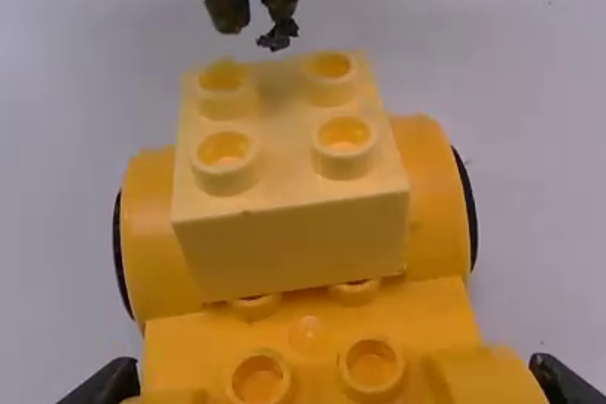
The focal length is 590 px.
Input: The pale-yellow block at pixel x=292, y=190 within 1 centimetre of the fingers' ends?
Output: Nope
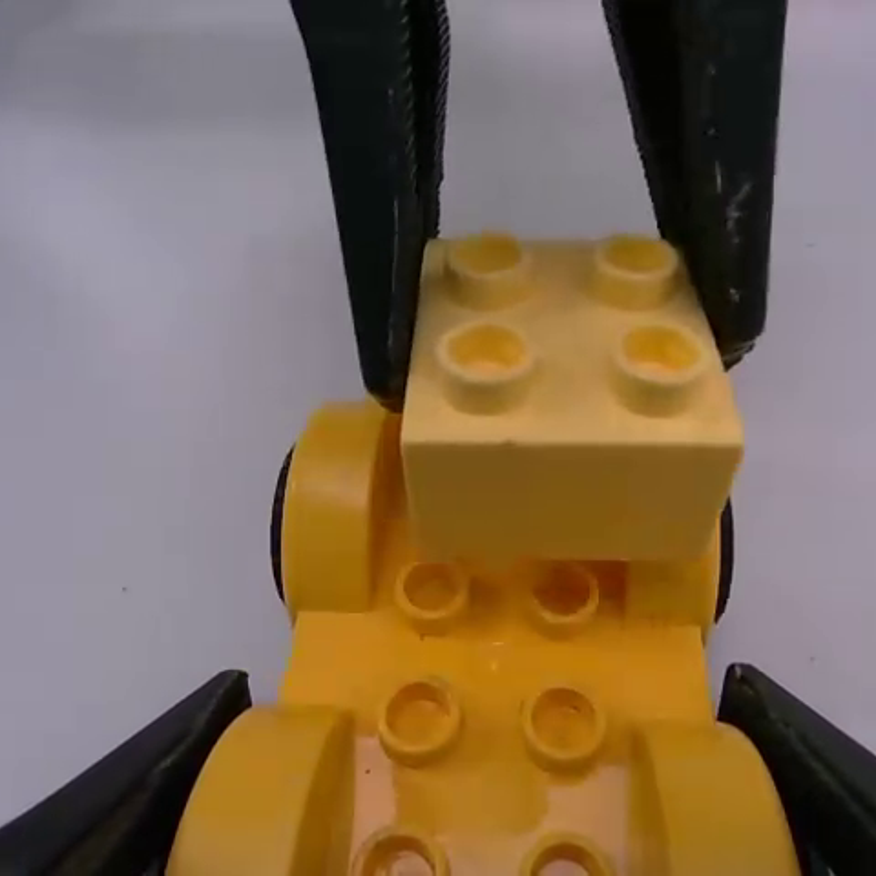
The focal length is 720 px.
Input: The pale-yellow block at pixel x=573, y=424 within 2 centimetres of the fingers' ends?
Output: Nope
